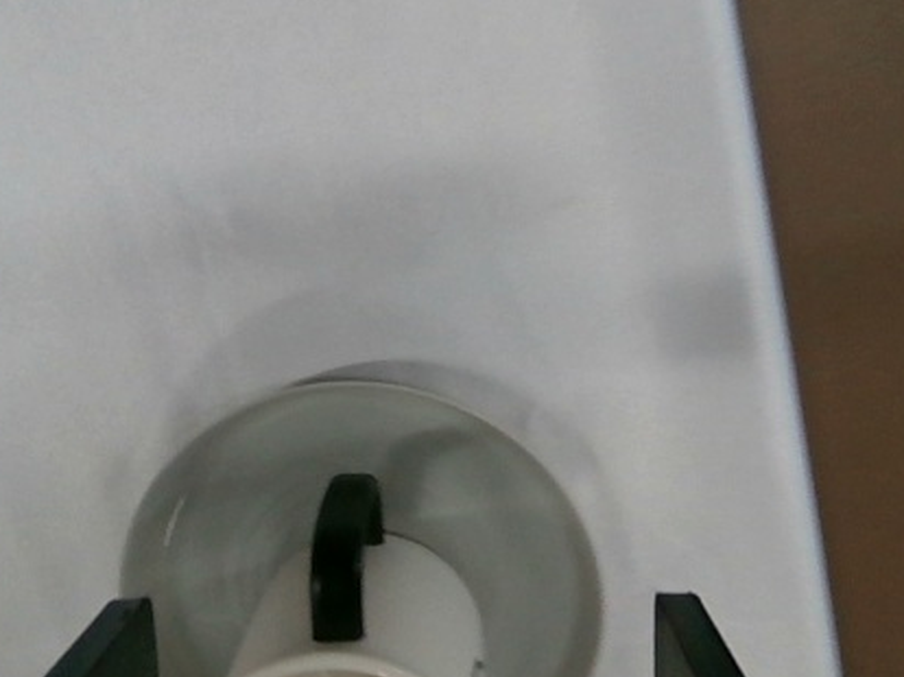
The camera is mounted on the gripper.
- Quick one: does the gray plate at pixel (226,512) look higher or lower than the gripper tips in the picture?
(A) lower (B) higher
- B
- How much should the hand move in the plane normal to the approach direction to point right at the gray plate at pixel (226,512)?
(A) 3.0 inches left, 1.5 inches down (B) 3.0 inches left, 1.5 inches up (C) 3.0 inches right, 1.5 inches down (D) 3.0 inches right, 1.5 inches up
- A
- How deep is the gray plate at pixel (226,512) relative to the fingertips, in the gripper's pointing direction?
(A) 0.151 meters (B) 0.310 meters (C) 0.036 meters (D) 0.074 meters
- A
